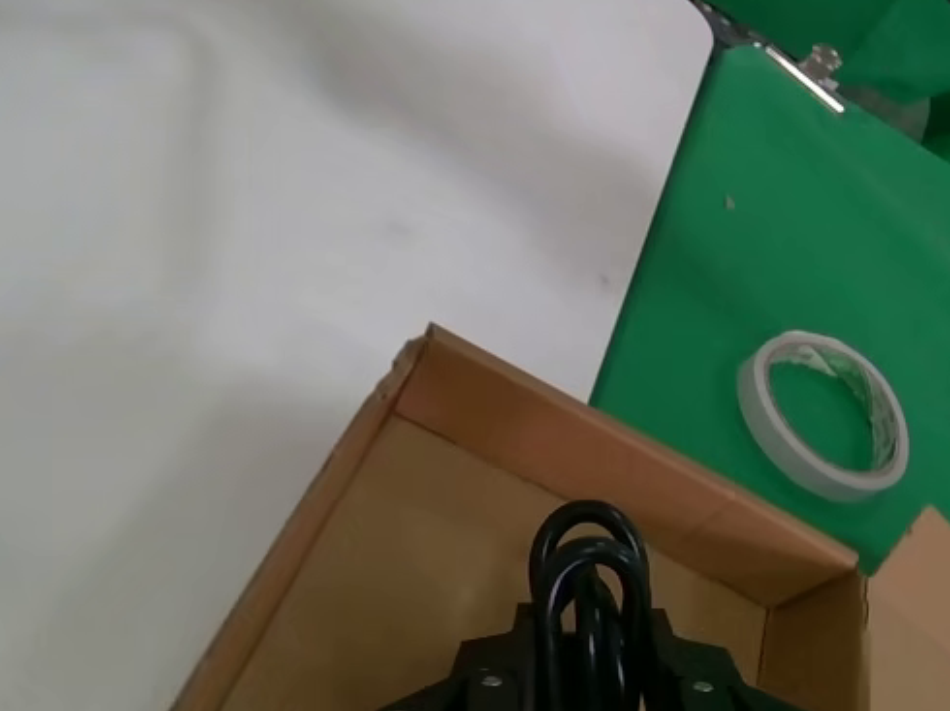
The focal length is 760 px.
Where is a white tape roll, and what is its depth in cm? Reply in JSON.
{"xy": [823, 353], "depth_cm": 40.8}
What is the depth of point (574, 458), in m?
0.276
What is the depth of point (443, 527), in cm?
27.2
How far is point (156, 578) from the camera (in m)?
0.229
